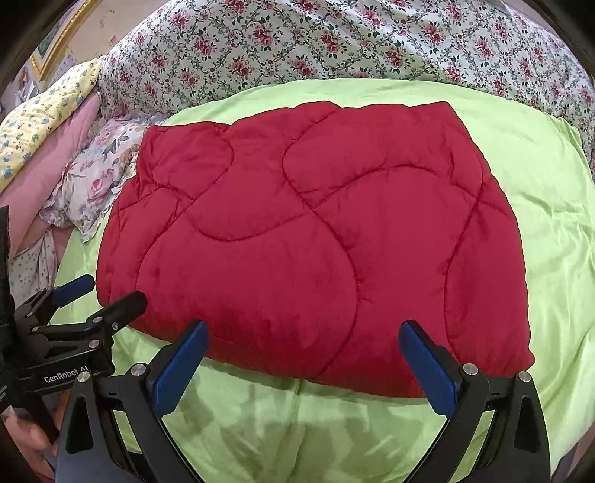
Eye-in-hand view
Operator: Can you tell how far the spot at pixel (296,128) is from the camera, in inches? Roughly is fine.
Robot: 9 in
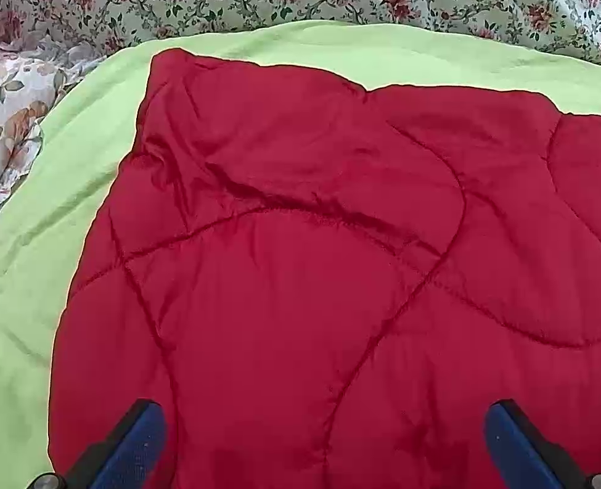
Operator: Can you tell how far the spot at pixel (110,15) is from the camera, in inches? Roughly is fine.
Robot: 17 in
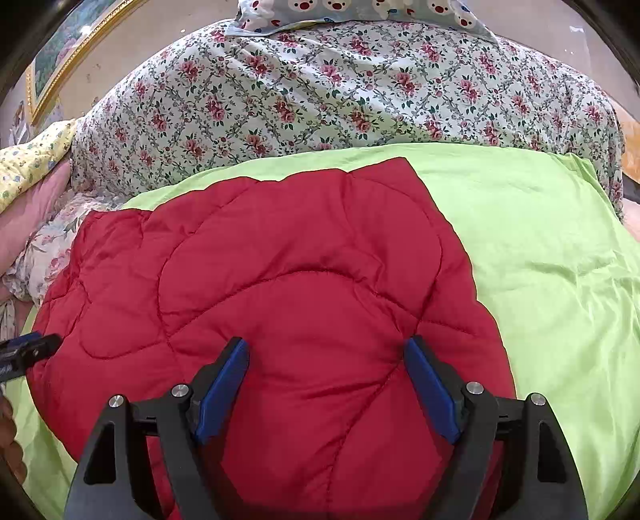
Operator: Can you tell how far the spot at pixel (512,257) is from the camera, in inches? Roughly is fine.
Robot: 8 in
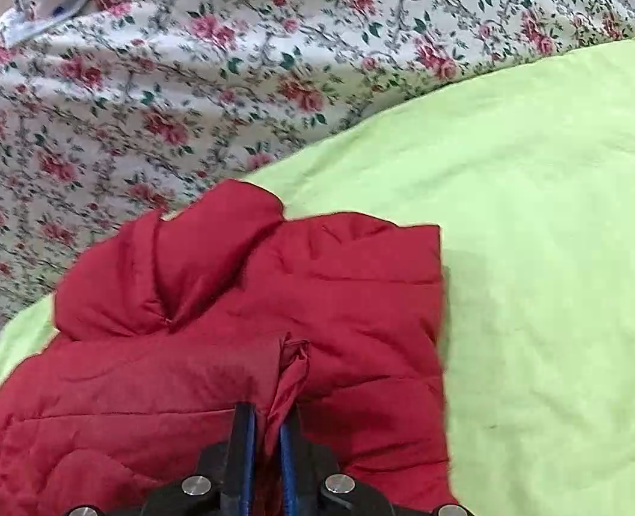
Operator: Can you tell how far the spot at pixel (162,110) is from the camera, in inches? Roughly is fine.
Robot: 14 in
